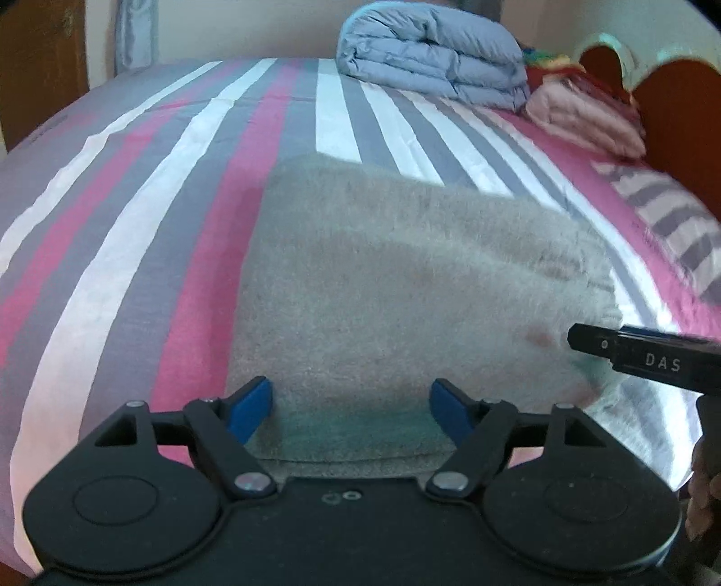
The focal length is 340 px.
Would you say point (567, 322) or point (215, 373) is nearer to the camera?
point (215, 373)

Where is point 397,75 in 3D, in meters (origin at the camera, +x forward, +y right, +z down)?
(0.713, 0.118, -0.616)

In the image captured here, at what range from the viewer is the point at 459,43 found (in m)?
0.638

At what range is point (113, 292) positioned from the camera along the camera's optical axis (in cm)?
21.1

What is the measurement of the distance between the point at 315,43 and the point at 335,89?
40.80 inches

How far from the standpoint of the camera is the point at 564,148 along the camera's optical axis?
66.6 centimetres

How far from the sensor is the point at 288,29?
119.0cm

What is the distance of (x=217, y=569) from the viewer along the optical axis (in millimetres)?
37

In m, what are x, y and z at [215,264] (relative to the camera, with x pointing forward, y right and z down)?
(0.244, -0.107, -0.036)

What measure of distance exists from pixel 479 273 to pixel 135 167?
0.422 metres

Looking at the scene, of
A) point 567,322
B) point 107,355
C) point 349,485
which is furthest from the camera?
point 567,322

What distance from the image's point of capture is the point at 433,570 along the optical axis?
39mm

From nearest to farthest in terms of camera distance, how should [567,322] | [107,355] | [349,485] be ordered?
[349,485] → [107,355] → [567,322]

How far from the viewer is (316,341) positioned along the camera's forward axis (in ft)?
0.583

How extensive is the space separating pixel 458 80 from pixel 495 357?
87.0cm

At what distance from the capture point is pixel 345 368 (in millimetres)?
171

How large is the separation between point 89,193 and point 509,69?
1019 millimetres

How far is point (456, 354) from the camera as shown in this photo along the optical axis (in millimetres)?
188

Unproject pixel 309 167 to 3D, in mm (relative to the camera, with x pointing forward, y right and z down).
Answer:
(280, -39, -129)

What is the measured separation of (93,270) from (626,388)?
480mm

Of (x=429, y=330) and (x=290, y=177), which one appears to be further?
(x=290, y=177)

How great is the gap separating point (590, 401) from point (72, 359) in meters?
0.366
